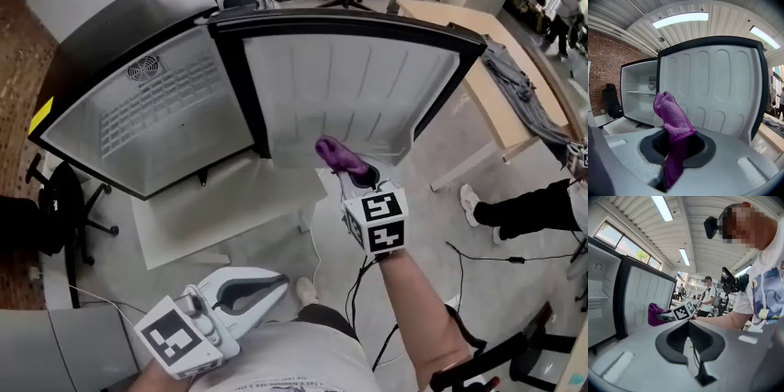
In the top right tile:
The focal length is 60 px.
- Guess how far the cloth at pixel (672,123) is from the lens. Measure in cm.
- About 8.7cm
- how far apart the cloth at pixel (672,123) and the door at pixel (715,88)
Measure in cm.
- About 14.0cm
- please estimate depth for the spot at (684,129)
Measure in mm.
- About 79mm
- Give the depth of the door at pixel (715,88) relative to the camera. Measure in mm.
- About 152mm
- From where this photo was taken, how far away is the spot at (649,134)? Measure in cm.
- About 5.9cm
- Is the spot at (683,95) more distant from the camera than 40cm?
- No
